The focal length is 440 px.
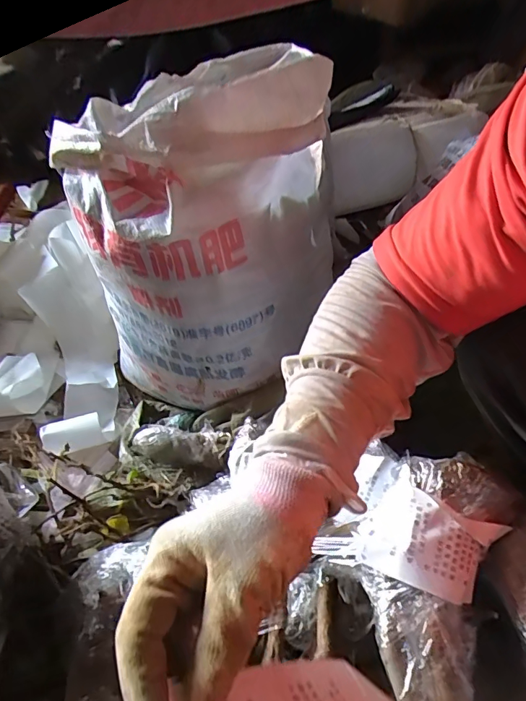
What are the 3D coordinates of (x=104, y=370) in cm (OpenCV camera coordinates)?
(-26.5, 3.3, 74.3)

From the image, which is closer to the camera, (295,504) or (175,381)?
(295,504)

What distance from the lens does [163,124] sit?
0.365 m

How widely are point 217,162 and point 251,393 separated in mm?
281

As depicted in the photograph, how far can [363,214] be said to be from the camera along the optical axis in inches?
42.11

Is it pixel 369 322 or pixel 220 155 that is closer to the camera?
pixel 369 322

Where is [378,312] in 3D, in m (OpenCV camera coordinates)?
(0.082, -0.027, 0.316)

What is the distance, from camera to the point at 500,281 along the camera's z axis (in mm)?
271

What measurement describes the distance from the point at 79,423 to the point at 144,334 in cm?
19.8

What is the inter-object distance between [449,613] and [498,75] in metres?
1.482

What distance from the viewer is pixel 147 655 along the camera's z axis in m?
0.187

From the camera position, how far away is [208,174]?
39.5 centimetres

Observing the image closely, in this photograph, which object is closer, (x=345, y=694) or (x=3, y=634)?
(x=345, y=694)

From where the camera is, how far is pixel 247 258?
43.9cm

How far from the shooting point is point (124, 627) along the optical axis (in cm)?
19.1

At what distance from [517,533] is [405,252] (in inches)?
9.39

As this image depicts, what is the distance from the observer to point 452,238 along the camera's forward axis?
27.6 cm

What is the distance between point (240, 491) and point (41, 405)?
402 mm

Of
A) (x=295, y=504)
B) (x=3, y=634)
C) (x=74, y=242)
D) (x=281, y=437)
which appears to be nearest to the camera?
(x=295, y=504)

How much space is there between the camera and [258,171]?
1.348 ft

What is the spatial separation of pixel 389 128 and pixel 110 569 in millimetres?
1012

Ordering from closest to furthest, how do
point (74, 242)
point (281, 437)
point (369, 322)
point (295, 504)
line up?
point (295, 504) < point (281, 437) < point (369, 322) < point (74, 242)

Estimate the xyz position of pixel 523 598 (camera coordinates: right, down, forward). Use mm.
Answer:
(196, 187, 335)
